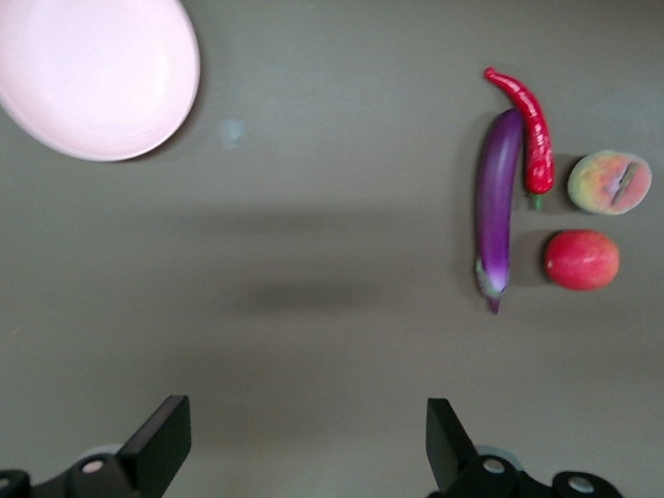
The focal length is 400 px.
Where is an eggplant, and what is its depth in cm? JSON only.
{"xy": [503, 145], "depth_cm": 45.2}
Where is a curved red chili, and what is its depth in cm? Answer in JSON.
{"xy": [537, 149], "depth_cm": 46.9}
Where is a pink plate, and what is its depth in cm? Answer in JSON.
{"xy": [100, 73], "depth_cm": 41.6}
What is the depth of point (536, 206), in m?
0.502
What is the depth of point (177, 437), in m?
0.140
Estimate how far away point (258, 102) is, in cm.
44.4
